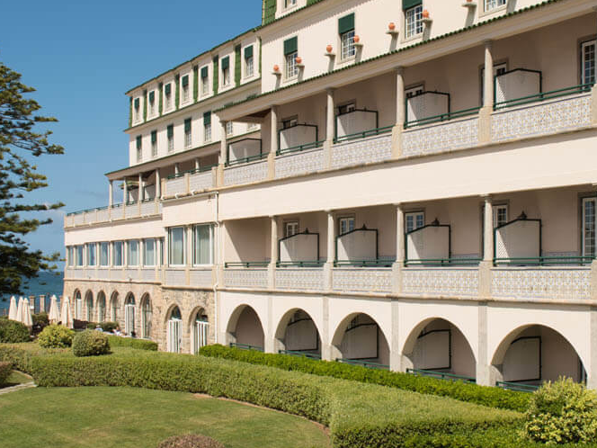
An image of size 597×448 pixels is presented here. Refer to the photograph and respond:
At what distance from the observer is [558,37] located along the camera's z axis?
71.5ft

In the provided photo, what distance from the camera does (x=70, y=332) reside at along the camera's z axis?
41.6m

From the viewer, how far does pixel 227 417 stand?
24793 millimetres

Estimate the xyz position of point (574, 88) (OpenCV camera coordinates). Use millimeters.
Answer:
(7046, -3450, 20188)

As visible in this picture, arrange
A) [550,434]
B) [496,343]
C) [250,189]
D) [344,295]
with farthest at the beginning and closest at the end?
[250,189] → [344,295] → [496,343] → [550,434]

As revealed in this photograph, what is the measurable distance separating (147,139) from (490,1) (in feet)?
122

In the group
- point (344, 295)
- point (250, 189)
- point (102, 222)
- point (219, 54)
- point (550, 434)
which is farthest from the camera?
point (102, 222)

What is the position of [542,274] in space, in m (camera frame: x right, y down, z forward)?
(6.16, 1.27, 20.23)

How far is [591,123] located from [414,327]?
8.84 metres

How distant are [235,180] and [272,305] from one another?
6321mm

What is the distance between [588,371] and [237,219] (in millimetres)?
20471

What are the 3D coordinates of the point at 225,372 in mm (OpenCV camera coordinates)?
(-2499, 5117, 28531)

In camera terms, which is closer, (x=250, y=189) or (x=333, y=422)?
(x=333, y=422)

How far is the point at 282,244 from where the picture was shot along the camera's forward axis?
113 feet

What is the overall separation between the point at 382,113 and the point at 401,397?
11.7 meters

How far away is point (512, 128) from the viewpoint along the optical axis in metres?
21.5

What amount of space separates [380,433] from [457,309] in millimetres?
6323

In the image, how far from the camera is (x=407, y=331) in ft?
82.3

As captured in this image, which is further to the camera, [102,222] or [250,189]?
[102,222]

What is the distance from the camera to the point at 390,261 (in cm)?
2846

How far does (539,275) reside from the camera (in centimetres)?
2035

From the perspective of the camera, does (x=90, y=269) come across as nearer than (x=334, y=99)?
No

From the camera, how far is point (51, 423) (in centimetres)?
2653
